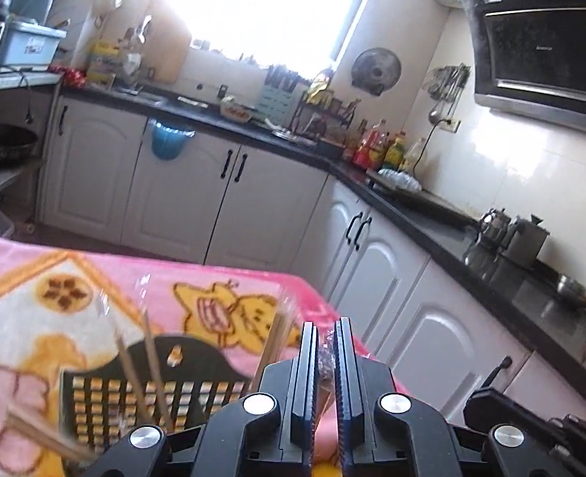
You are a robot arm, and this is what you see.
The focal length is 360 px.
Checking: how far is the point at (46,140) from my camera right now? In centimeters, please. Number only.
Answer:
122.6
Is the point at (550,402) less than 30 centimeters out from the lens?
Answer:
no
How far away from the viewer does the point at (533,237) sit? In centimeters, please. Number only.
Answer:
102.2
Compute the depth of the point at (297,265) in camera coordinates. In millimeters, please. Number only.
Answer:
1702
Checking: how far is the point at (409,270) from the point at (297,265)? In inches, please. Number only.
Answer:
32.0
